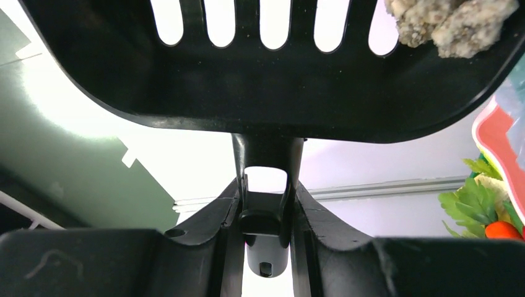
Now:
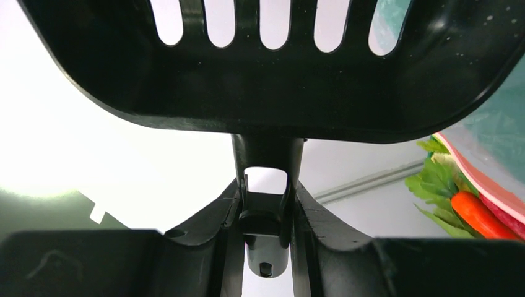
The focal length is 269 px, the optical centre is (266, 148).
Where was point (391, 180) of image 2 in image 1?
[422, 190]
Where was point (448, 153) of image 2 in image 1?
[497, 178]
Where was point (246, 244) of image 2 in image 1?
moved
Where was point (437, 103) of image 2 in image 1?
on the gripper
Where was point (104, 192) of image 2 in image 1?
[139, 142]
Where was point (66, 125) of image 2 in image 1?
hidden
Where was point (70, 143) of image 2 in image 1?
hidden
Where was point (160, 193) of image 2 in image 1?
[190, 154]
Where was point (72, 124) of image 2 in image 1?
hidden
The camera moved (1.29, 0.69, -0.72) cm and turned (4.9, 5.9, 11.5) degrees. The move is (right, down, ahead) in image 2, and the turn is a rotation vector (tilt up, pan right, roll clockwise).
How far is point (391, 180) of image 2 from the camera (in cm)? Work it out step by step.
In image 1: (422, 190)
Lens distortion: small
With the camera's turn undone = (422, 190) rotated by (-4.9, -5.9, -11.5) degrees = (396, 183)
Shift in x = 396 - 391 = 5 px, too small to triangulate
Depth ~ 77.6 cm
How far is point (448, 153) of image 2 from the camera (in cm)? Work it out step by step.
In image 1: (497, 178)
Lens distortion: small
With the camera's turn undone = (497, 178) rotated by (-4.9, -5.9, -11.5) degrees = (457, 157)
Shift in x = 457 - 448 = 9 px, too small to triangulate
Depth ~ 48.4 cm
